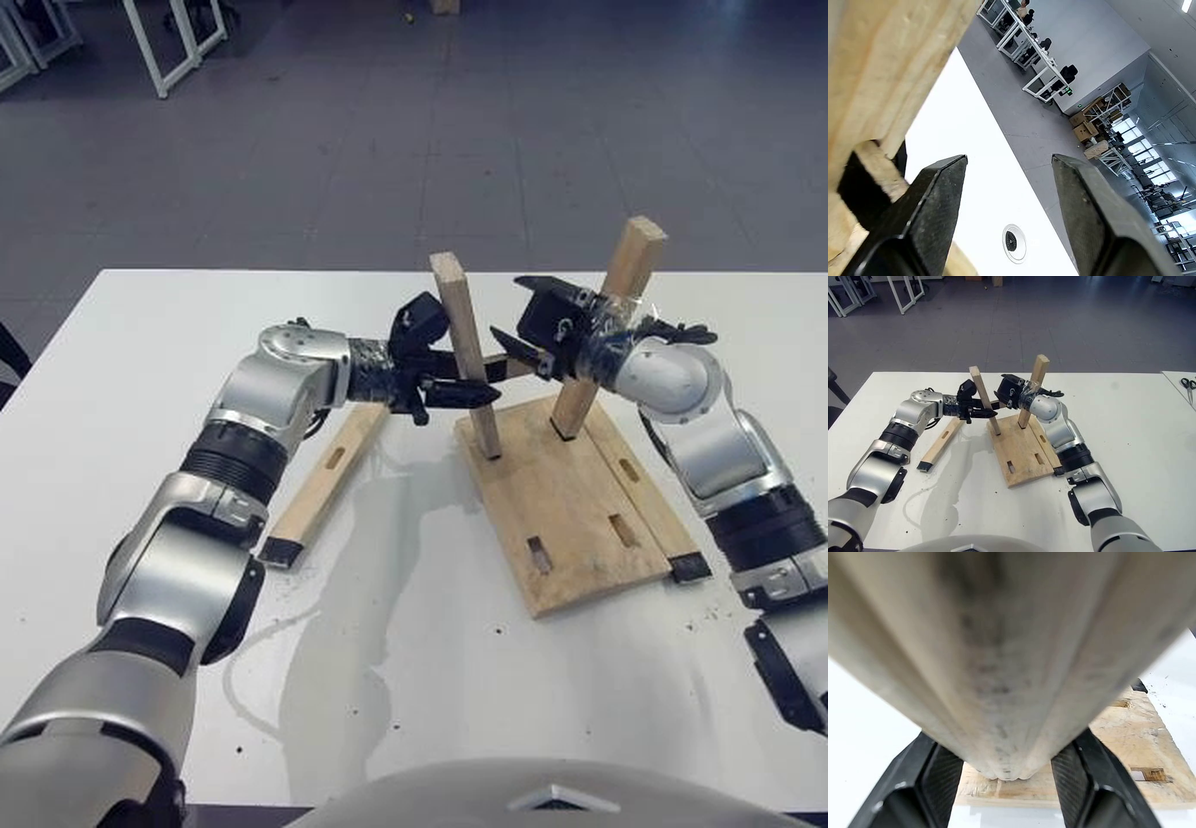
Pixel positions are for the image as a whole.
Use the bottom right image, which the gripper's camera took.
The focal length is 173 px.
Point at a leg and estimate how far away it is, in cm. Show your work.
Location: (1001, 667)
Edges: (841, 666), (1149, 666)
Size in pixels = 1149 - 841 = 308 px
Real size ≈ 6.7 cm
Depth = focal length * real size / size in pixels = 173 * 6.7 / 308 = 3.8 cm
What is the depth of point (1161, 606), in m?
0.030
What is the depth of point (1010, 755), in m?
0.067
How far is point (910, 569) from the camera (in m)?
0.023
